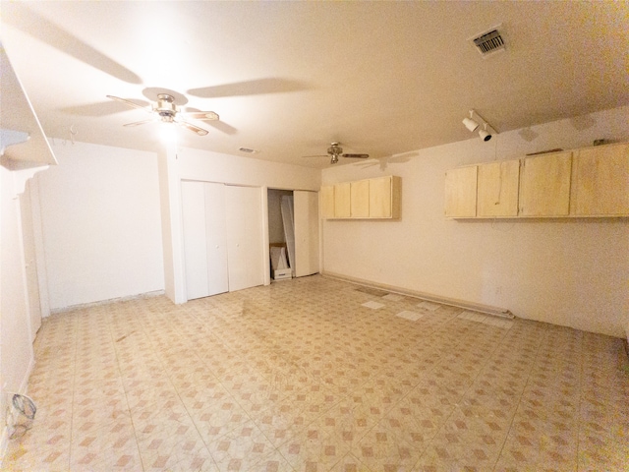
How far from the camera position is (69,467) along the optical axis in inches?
58.5

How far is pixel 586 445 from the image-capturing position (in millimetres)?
1591

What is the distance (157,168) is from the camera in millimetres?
4801

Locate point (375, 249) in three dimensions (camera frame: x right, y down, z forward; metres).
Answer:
(1.45, 0.31, 5.52)

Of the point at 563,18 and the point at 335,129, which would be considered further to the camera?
the point at 335,129

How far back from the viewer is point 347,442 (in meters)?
1.64

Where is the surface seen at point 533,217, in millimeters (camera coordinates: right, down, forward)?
(3122, -260, 3336)

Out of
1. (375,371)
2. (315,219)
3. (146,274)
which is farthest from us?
(315,219)

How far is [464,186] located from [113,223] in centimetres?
632

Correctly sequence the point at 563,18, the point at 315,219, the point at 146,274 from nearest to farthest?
the point at 563,18 → the point at 146,274 → the point at 315,219

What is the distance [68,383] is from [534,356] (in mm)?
4896

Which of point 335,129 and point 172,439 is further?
point 335,129

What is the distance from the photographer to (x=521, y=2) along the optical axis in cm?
144

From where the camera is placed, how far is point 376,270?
18.1ft

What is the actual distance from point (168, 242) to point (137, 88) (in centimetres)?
293

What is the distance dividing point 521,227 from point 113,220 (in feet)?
23.1

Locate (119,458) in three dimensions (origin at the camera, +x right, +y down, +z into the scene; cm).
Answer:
(-128, 146, 154)

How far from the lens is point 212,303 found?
14.7ft

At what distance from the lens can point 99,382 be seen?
231 centimetres

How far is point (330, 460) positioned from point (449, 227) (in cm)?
402

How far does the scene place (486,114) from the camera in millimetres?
3029

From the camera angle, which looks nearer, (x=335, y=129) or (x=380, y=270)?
(x=335, y=129)

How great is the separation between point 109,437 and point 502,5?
3.96m
